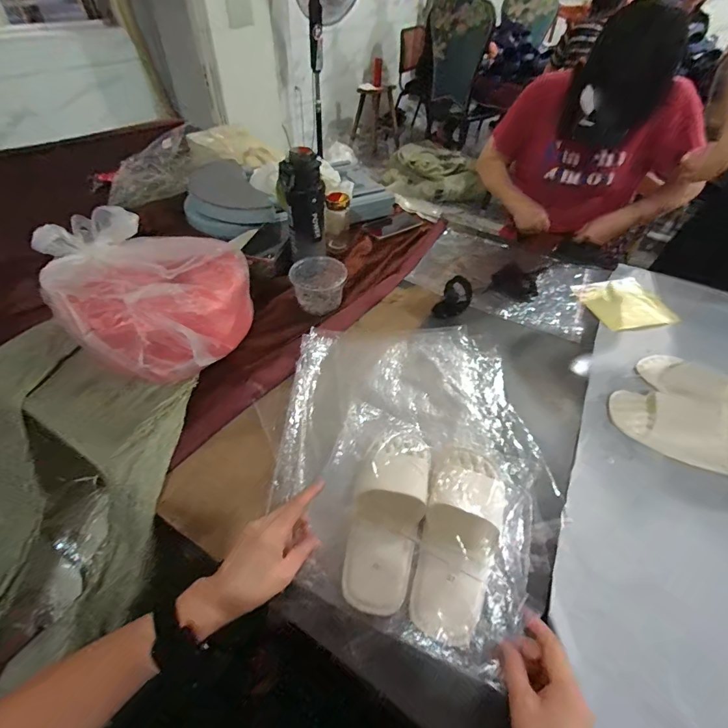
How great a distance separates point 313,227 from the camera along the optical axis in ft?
2.505

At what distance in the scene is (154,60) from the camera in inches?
72.18

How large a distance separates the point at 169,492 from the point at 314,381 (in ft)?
0.860

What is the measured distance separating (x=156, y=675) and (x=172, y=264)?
540 mm

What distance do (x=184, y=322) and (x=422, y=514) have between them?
450mm

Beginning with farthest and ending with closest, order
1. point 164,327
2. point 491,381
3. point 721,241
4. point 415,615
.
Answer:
point 721,241 > point 491,381 > point 164,327 > point 415,615

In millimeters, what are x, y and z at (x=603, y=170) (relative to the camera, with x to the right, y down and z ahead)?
(579, -468, 933)

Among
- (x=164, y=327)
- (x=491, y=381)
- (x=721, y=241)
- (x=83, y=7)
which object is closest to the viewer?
(x=164, y=327)

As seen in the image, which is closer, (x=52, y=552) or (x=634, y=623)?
(x=634, y=623)

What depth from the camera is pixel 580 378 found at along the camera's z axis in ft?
2.283

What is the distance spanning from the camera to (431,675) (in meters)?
0.403

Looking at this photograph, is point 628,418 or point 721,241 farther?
point 721,241

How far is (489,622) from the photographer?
0.421m

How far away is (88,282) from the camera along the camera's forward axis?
556 mm

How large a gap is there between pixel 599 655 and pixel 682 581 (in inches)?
6.08

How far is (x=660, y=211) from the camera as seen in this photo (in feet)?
3.107

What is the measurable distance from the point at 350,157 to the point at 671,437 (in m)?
2.581

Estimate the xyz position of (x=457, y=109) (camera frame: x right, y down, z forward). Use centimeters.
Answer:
(57.5, -157.0, 238.0)

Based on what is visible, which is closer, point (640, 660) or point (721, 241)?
point (640, 660)

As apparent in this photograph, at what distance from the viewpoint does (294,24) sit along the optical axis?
6.505ft

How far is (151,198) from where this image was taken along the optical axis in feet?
3.373

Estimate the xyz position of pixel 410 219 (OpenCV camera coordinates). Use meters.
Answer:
(0.125, -0.390, 1.040)

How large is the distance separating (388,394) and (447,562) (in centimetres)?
26.1
